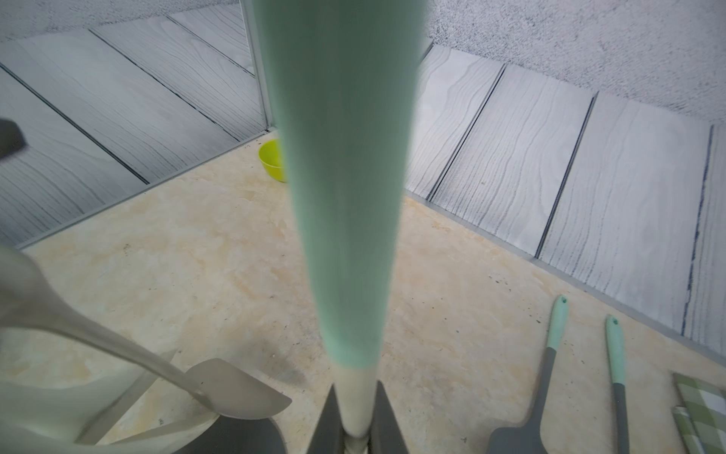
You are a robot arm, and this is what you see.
Find the distance between pixel <83, 361> and pixel <163, 84>. (in inches) -> ~19 inches
distance from pixel <109, 319> to pixel <142, 104>? (in inches) -> ~15 inches
What's the camera depth reading for pixel <469, 222>? (in inches) -> ~20 inches
What's the camera's distance to pixel <614, 55>? (in inches) -> ~13 inches
